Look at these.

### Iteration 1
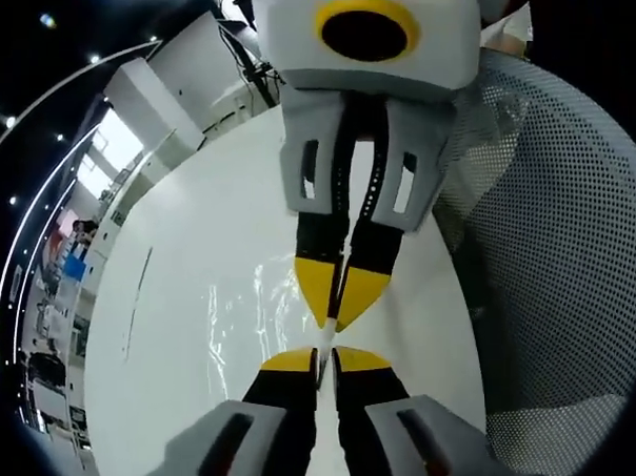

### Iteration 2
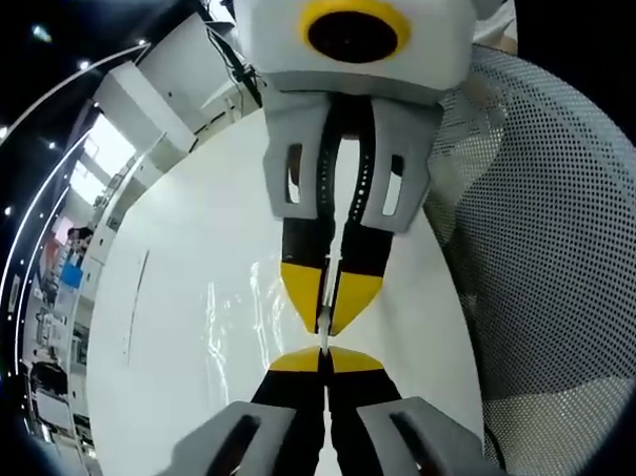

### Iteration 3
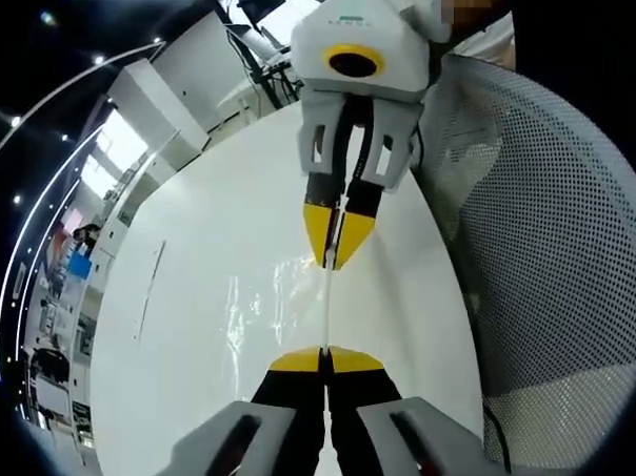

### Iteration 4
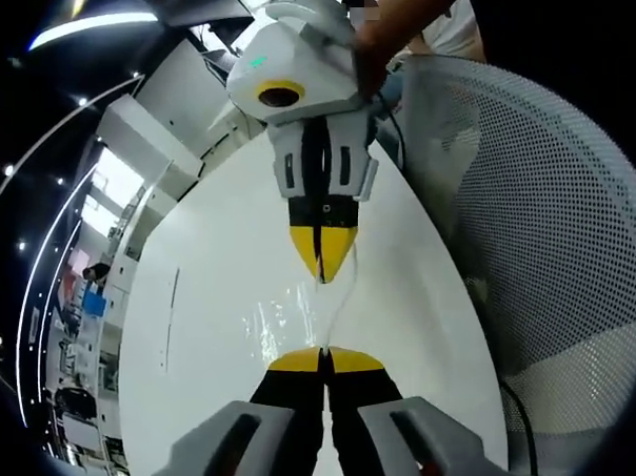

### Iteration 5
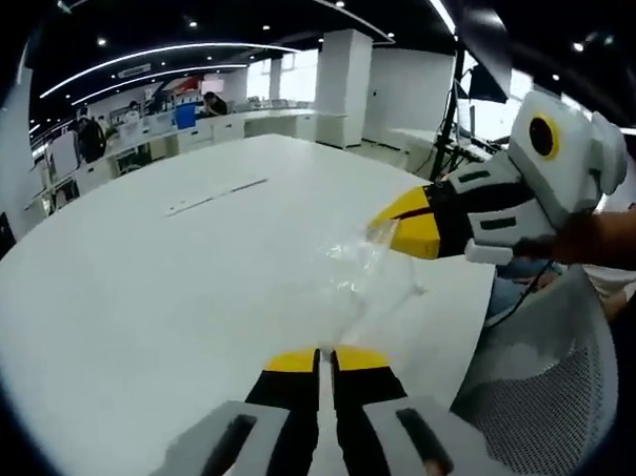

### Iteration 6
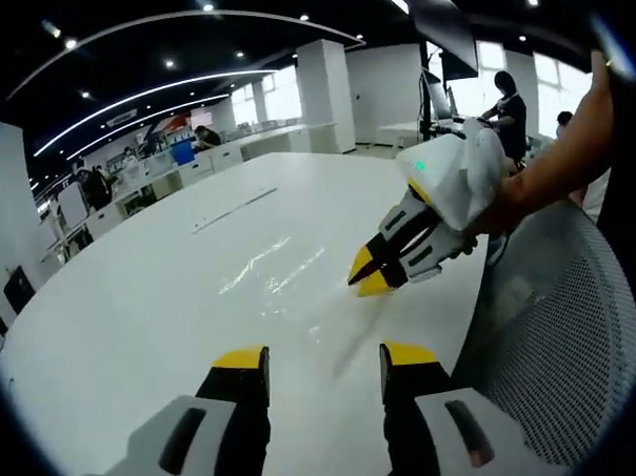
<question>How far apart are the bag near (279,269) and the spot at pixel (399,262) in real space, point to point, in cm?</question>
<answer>19.7 cm</answer>
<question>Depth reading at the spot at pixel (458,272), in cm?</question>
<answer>28.1 cm</answer>
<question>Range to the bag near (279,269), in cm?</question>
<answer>34.5 cm</answer>
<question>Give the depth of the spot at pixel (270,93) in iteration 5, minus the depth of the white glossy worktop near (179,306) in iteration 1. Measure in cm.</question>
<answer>511.3 cm</answer>
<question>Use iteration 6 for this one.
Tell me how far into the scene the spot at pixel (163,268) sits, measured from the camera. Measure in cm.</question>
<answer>38.8 cm</answer>
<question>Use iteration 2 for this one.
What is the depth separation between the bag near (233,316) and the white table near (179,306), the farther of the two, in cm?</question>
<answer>5.2 cm</answer>
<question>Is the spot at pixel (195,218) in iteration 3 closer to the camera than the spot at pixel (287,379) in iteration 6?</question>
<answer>Nope</answer>
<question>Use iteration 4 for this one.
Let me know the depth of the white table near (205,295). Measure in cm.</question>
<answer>40.0 cm</answer>
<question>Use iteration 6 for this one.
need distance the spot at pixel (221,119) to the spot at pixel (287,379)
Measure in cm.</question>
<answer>734.6 cm</answer>
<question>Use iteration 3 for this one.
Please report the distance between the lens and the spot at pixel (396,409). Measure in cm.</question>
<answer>5.2 cm</answer>
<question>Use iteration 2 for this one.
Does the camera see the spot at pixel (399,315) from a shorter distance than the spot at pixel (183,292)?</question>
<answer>Yep</answer>
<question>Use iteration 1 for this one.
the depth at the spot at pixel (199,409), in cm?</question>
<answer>18.3 cm</answer>
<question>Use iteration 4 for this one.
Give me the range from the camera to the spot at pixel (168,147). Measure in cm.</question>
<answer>332.1 cm</answer>
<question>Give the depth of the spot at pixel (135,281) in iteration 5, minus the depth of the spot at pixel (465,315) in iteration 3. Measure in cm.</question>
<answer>9.9 cm</answer>
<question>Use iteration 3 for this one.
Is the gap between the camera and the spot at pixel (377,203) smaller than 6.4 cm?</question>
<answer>Nope</answer>
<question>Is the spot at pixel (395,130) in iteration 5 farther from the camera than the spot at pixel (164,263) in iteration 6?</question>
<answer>Yep</answer>
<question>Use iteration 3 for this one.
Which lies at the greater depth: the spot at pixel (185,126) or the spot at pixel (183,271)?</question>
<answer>The spot at pixel (185,126)</answer>
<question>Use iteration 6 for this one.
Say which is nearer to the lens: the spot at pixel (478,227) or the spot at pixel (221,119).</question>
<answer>The spot at pixel (478,227)</answer>
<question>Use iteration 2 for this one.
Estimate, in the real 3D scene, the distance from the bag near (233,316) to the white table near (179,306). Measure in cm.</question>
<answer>13.3 cm</answer>
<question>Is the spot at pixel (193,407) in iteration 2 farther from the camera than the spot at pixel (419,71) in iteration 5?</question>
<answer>Nope</answer>
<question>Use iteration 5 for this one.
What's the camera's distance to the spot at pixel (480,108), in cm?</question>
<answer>281.4 cm</answer>
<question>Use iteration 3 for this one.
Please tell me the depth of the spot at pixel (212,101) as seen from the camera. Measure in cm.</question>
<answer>371.1 cm</answer>
